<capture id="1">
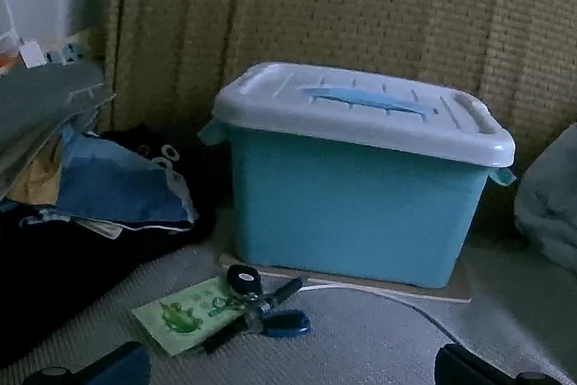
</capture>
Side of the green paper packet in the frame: left.
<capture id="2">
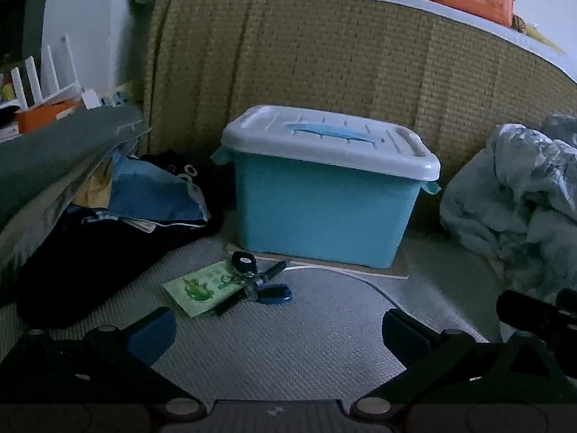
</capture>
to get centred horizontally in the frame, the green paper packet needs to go right.
